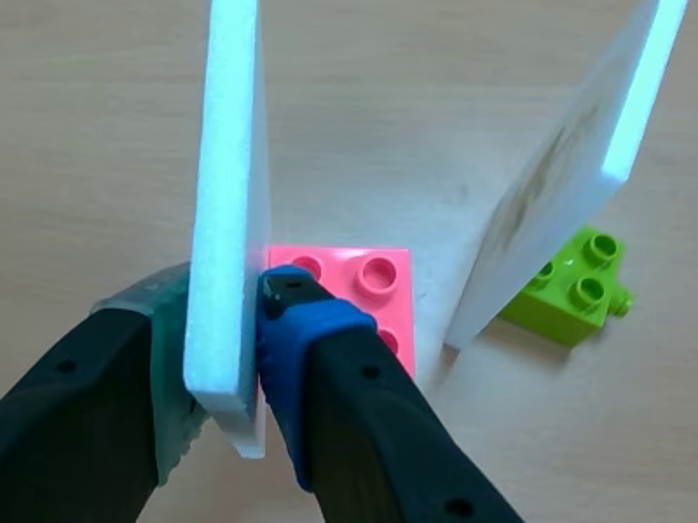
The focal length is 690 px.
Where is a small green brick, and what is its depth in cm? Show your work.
Position in the image: (566, 304)
Edge pixels: (542, 334), (623, 248)
Span in pixels = √((623 - 542)² + (334 - 248)²) = 118 px
Real span ≈ 3.7 cm
Depth = focal length × real span / span in pixels = 690 × 3.7 / 118 = 21.6 cm
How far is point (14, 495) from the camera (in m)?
0.069
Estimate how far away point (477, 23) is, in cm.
28.5
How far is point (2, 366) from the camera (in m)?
0.203
